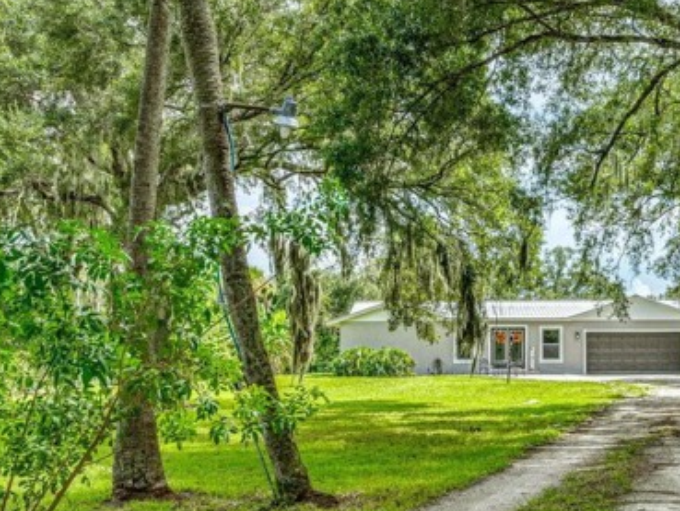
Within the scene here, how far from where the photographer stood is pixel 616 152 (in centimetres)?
1382

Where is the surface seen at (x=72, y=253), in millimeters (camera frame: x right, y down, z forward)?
(-1439, 10, 4899)

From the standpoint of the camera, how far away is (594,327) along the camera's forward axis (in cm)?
3447

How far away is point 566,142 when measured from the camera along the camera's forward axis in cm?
1270

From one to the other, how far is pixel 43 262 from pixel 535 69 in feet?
29.7

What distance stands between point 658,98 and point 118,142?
31.4ft

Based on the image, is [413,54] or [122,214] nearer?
[413,54]

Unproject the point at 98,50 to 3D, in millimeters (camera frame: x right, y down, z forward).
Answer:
(-3761, -3250, 14543)

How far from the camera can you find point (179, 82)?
14.7 metres

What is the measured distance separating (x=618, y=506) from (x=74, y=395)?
15.5 ft

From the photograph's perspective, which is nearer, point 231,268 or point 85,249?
point 85,249

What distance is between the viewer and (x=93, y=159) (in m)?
15.8

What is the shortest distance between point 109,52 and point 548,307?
26.0 meters

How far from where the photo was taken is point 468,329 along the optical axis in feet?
49.5

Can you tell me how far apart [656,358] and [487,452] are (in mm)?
26257

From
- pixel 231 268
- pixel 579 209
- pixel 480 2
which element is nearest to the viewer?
pixel 231 268

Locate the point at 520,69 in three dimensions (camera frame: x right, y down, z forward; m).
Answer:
(2.64, -2.69, 11.78)

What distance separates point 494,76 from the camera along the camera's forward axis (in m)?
11.7

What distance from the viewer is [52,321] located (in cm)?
483

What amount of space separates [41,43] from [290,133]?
447cm

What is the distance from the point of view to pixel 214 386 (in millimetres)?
5383

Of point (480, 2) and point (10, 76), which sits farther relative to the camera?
point (10, 76)

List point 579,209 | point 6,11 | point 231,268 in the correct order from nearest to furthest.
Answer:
point 231,268 < point 579,209 < point 6,11
